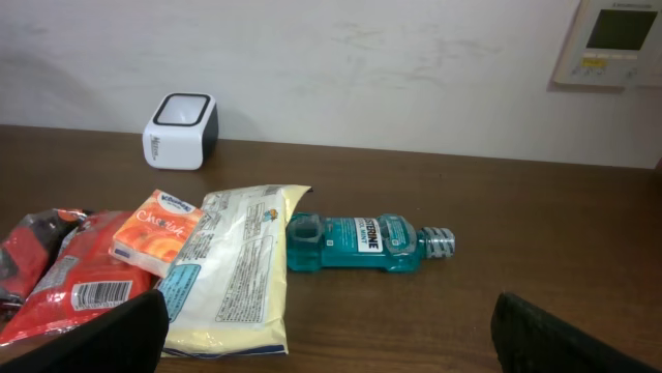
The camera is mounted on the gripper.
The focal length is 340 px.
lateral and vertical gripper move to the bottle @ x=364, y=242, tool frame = 3.5cm to the right and 11.9cm down
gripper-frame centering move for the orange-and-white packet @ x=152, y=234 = 16.4cm to the left and 9.9cm down
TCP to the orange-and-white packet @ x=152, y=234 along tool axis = 18.9cm
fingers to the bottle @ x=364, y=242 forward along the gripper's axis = 20.8cm
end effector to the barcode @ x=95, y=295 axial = 13.0cm
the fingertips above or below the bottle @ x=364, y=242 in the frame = below
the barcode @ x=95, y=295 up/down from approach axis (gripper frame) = 11.8cm down
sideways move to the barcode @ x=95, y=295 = 18.5cm to the left
